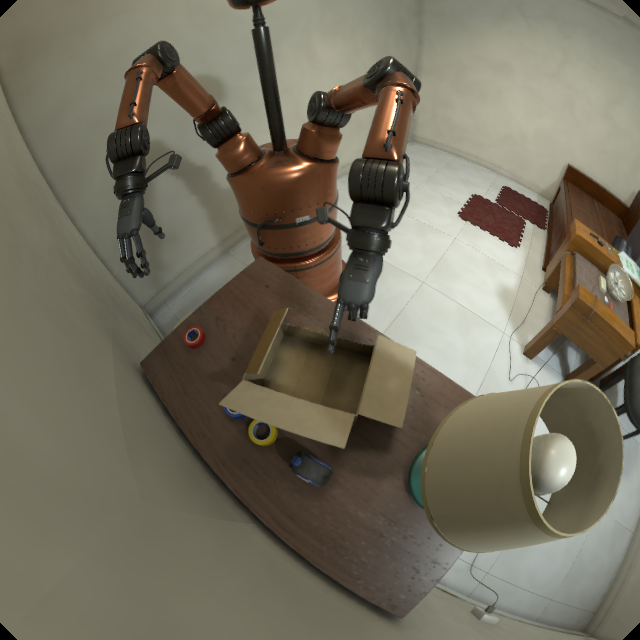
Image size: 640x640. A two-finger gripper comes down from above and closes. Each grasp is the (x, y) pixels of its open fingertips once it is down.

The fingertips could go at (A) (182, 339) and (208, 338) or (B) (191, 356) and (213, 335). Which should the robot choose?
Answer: A

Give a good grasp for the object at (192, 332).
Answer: [[185, 349], [206, 328]]

